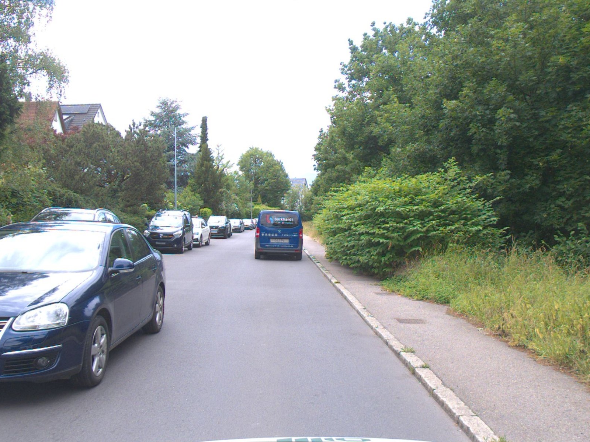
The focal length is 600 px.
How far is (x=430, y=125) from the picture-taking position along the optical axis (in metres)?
19.4

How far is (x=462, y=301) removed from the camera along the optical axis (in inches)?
382

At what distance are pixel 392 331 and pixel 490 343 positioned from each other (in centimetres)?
137

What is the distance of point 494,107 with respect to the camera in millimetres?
16522

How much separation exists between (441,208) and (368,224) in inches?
79.1

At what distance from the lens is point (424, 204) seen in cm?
1399

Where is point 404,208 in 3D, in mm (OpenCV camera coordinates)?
(2523, -280, 13700)

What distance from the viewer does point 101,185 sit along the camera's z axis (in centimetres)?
2935

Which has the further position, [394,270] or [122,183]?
[122,183]

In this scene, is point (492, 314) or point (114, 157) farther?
point (114, 157)

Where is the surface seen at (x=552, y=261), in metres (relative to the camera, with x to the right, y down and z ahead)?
(5.18, 0.78, 11.99)

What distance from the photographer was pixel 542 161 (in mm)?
16161

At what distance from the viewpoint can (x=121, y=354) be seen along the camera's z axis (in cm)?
604

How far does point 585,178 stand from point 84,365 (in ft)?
45.6

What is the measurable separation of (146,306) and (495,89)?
12547 mm

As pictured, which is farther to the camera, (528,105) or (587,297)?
(528,105)

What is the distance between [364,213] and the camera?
593 inches

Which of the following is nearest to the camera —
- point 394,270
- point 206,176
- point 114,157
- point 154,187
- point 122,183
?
point 394,270

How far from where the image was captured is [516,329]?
7376mm

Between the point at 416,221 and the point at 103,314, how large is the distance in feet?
30.6

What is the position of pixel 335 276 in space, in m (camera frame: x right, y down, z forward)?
(1.08, 1.41, 15.88)

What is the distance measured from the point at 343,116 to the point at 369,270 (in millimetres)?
13529

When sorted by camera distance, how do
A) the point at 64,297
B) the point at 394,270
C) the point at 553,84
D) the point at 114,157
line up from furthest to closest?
the point at 114,157, the point at 553,84, the point at 394,270, the point at 64,297
